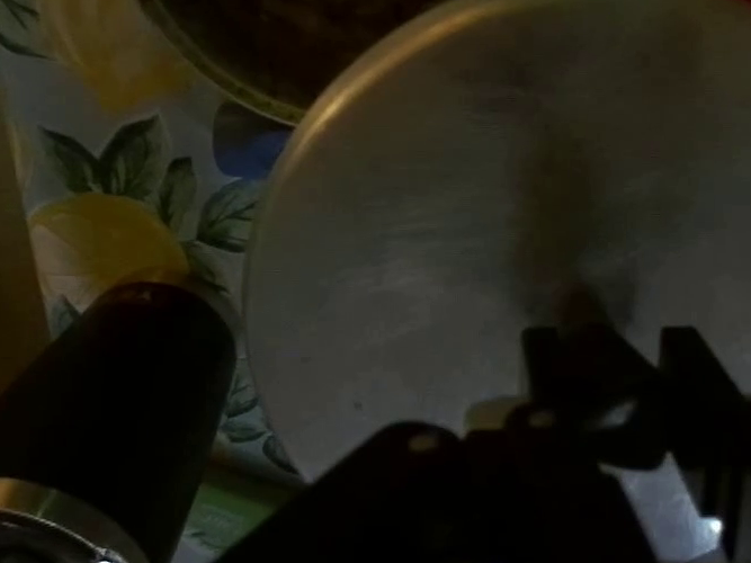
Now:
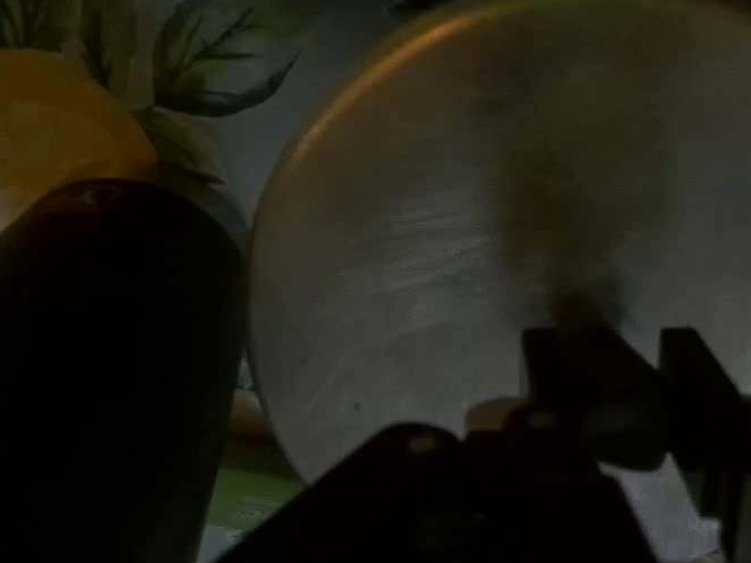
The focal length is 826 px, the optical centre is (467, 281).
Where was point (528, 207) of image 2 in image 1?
moved
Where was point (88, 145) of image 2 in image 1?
[146, 257]
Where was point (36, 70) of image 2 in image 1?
[125, 209]
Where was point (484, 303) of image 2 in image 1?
moved
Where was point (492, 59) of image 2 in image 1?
moved
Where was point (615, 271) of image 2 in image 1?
moved
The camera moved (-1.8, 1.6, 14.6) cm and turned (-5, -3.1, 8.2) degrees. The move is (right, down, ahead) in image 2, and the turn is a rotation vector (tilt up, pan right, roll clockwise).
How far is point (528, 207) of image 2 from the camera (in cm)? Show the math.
In image 1: it moved, so can't triangulate
Estimated depth ≈ 16.8 cm
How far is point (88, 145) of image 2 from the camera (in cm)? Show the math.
In image 1: (146, 257)
Lens distortion: small
With the camera's turn undone = (146, 257) rotated by (5, 3.1, -8.2) degrees = (190, 228)
Shift in x = 190 - 88 = 102 px
Pixels from centre = 190 - 467 = -277 px
Depth = (focal length * move right - pixels from centre * move ahead) / shift = (826 * (-1.8) - (-277) * 14.6) / 102 = (-1486.8 - (-4044.2)) / 102 = 2557.4 / 102 = 25.1 cm
